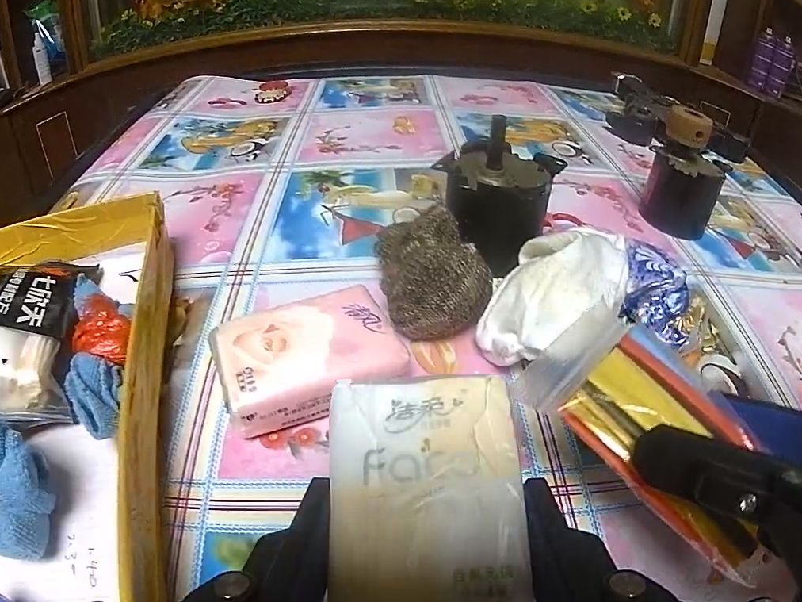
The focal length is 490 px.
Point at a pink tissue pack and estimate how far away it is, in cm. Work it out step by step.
Position in the image: (282, 359)
Endpoints: (221, 384), (395, 334)
Apparent size = √((395 − 221)² + (384 − 334)²) = 181 px
Physical size ≈ 7.6 cm
Distance from the camera = focal length × physical size ÷ apparent size = 490 × 7.6 ÷ 181 = 20.6 cm
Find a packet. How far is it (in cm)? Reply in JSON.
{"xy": [14, 341], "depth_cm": 16.5}
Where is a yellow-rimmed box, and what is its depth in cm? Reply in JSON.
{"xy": [75, 234], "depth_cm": 24.2}
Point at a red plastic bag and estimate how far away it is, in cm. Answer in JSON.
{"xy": [102, 331], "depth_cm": 18.2}
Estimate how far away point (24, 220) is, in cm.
31.4
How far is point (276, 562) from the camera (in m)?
0.085
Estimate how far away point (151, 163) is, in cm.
36.7
